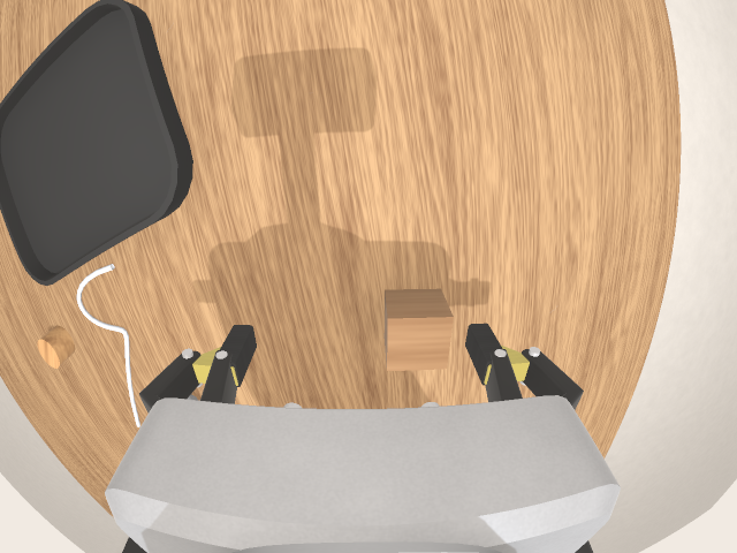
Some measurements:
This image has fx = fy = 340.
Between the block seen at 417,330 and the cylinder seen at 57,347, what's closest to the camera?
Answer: block
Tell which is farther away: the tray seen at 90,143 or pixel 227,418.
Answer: tray seen at 90,143
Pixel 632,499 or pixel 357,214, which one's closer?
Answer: pixel 357,214
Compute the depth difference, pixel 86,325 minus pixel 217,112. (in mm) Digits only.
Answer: 50
